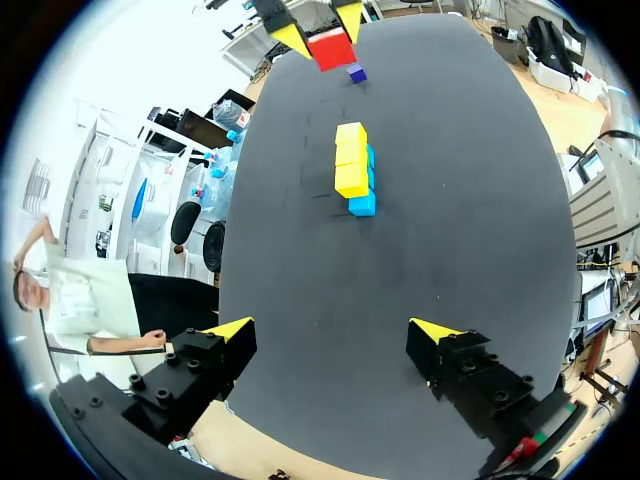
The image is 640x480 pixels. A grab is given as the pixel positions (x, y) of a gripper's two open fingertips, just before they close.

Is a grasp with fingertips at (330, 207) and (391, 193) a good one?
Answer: No

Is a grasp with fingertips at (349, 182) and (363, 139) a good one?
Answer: No

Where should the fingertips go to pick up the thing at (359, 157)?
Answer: [[331, 171], [383, 157]]

